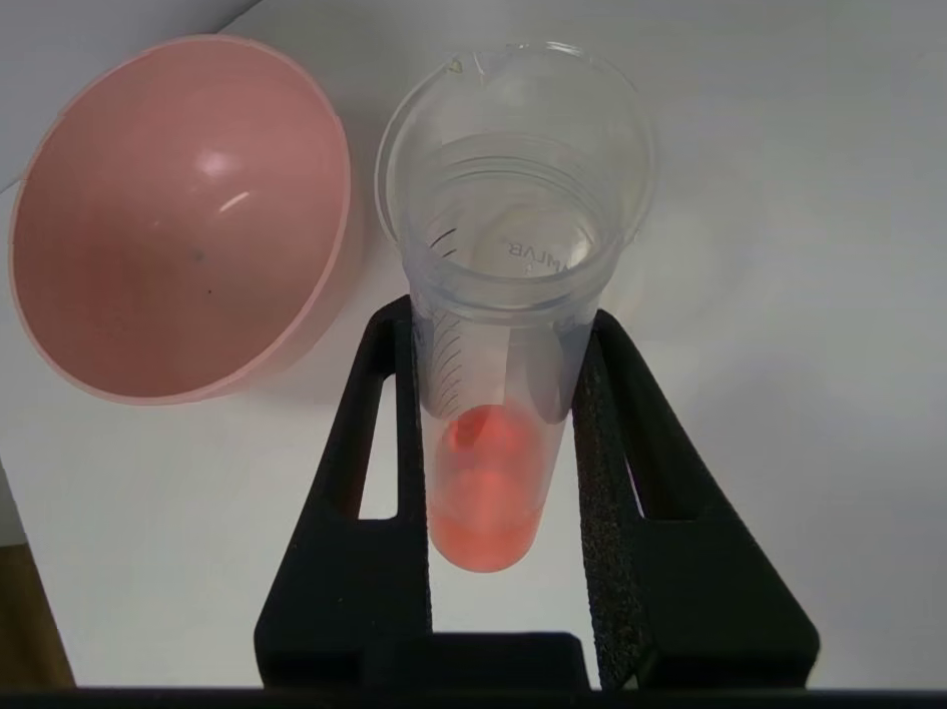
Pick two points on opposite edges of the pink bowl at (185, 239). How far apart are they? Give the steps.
Physical size ≈ 14.2 cm
Edges: (11, 250), (349, 190)
Size in pixels = sqrt((349 - 11)^2 + (250 - 190)^2) = 343 px
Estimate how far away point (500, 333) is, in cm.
10.2
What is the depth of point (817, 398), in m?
0.251
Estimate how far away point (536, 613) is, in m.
0.263
